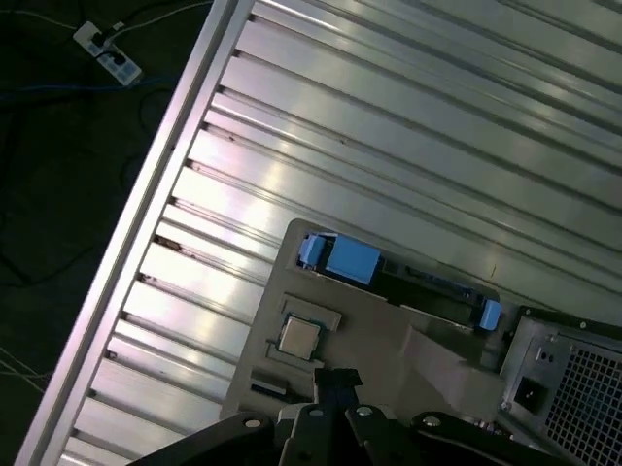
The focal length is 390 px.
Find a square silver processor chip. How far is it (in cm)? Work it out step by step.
Pixel: (298, 334)
Endpoints: (282, 331), (317, 344)
Apparent span = √((317 - 282)² + (344 - 331)²) = 37 px
Physical span ≈ 3.4 cm
Depth = focal length · physical span / apparent span = 390 · 3.4 / 37 = 35.8 cm
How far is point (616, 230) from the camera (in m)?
0.385
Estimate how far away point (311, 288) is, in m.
0.364
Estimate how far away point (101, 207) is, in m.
1.199
